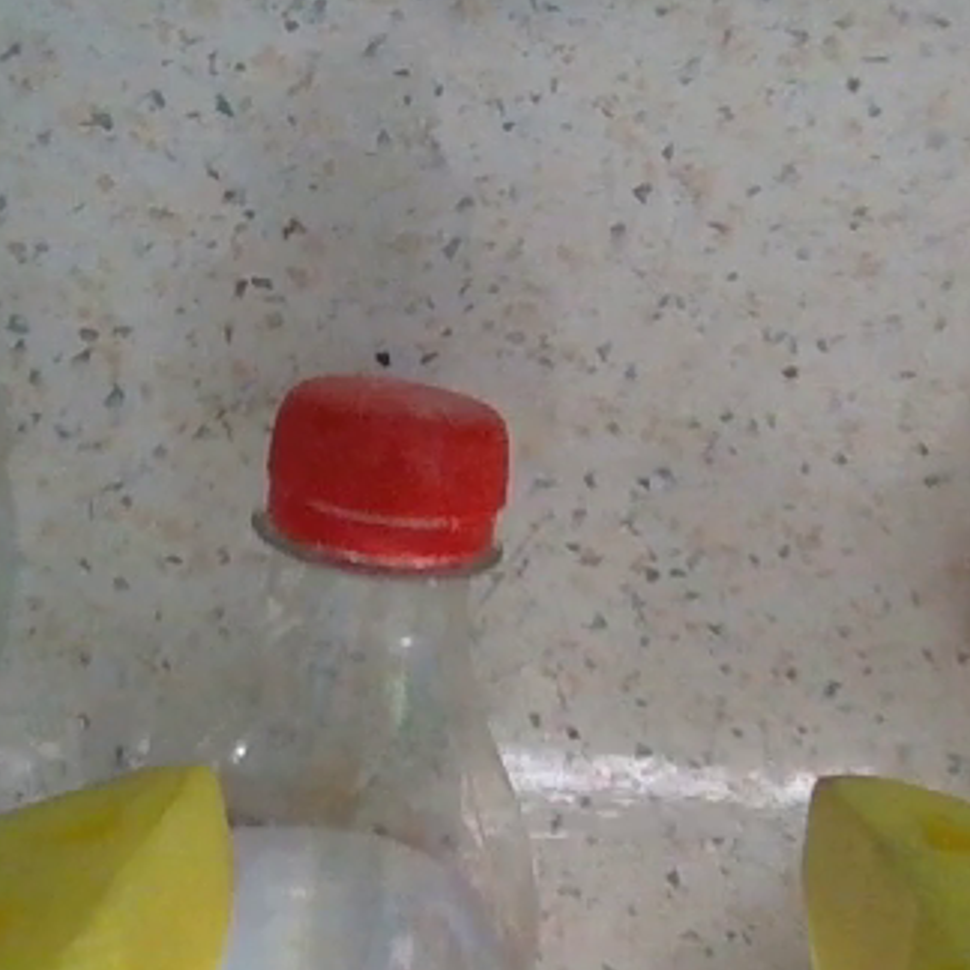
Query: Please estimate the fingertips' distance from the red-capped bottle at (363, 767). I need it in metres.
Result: 0.106 m.
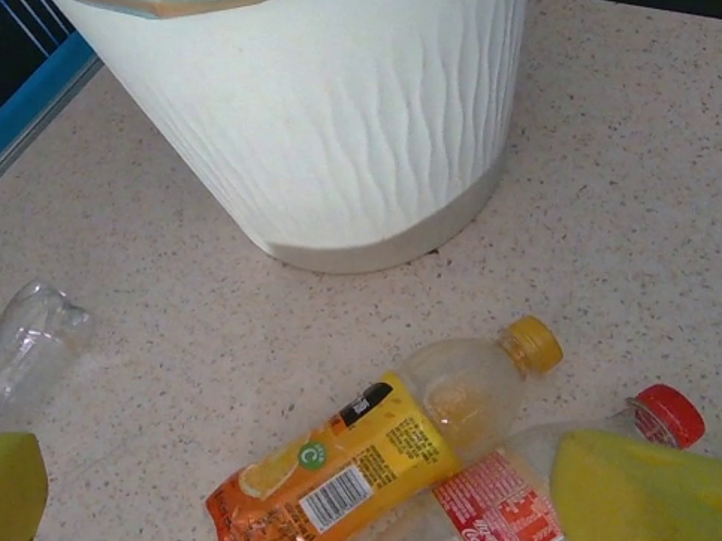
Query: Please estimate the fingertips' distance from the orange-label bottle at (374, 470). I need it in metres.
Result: 0.214 m.
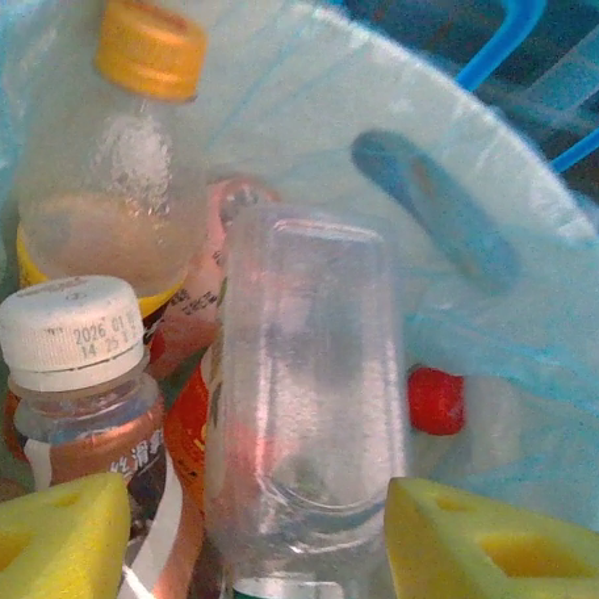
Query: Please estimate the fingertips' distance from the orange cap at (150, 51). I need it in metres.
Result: 0.115 m.
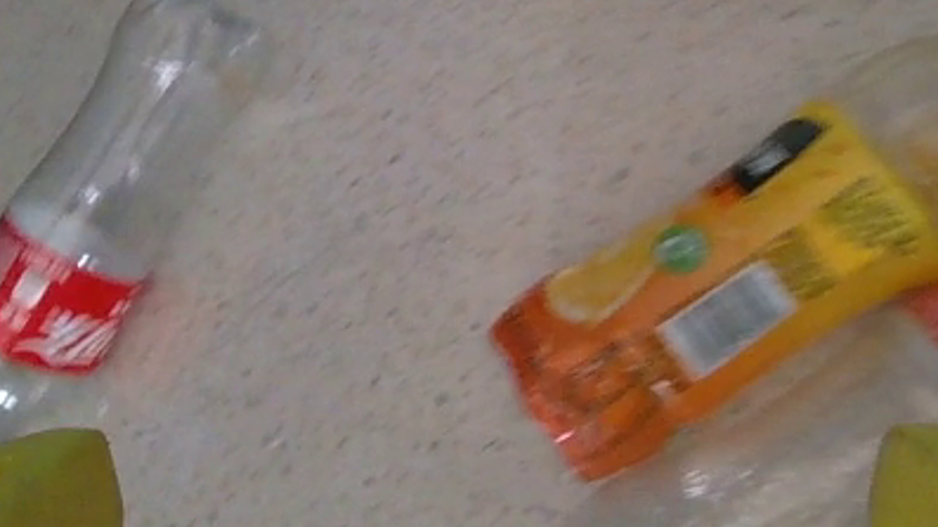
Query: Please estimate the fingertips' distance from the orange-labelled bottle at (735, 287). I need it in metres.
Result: 0.177 m.
